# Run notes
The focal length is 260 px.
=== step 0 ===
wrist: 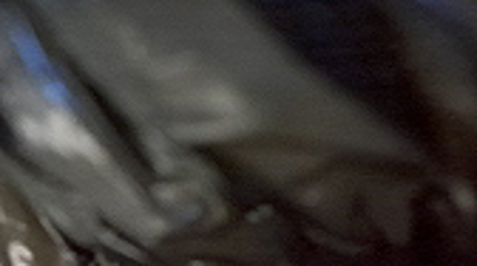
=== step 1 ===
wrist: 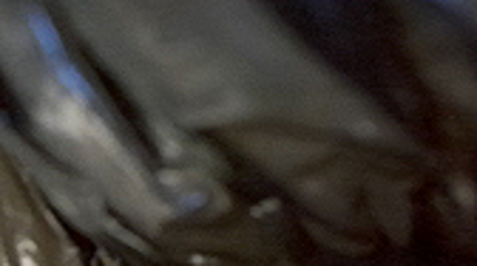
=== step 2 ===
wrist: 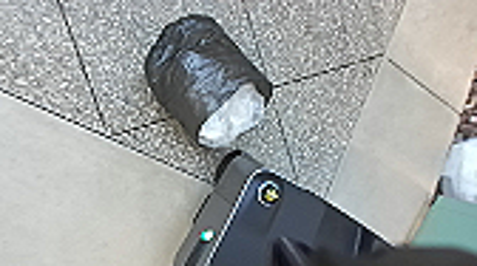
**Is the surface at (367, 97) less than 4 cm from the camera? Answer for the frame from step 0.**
No.

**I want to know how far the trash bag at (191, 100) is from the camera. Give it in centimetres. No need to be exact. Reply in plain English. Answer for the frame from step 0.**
That's 11 cm.

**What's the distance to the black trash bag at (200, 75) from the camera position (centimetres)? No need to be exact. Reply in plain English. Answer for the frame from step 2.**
Somewhere near 65 cm.

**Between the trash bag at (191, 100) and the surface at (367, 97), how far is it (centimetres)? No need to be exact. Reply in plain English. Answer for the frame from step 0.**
~7 cm

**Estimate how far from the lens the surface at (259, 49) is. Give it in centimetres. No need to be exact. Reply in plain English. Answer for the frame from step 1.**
9 cm from the camera.

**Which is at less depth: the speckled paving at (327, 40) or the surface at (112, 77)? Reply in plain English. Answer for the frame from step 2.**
That would be the surface at (112, 77).

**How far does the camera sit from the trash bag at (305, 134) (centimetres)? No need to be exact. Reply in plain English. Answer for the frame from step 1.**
Around 10 cm.

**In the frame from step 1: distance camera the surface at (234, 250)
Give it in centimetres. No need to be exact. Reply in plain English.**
The surface at (234, 250) sits about 12 cm away.

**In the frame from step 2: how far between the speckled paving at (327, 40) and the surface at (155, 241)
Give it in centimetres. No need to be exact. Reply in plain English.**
I get 92 cm.

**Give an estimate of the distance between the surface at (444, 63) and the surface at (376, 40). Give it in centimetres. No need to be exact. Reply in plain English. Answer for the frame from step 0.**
Approximately 2 cm.

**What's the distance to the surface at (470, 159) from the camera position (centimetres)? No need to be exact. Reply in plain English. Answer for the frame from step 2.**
Somewhere near 119 cm.

